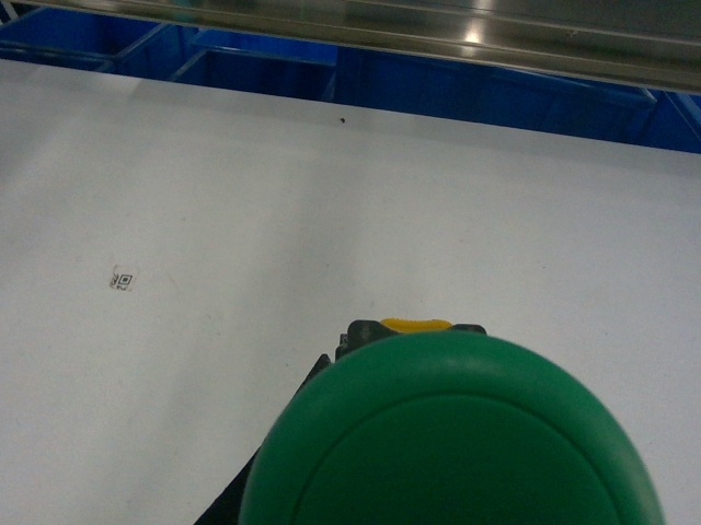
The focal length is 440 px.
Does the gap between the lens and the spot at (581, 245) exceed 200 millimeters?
yes
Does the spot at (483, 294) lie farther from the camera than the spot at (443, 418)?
yes
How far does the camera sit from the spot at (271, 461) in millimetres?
67
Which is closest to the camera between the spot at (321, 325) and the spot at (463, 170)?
spot at (321, 325)
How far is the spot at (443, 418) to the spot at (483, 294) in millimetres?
259
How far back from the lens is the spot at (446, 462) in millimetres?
62
